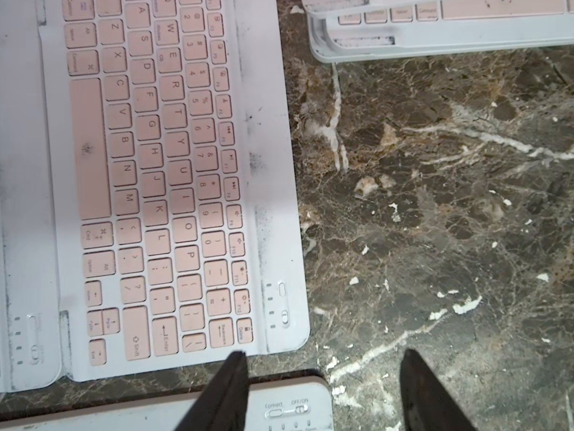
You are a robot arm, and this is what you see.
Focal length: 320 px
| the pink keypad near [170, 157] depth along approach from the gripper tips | 5.2 inches |
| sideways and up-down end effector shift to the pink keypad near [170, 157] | Left: 3.9 inches, up: 0.4 inches |
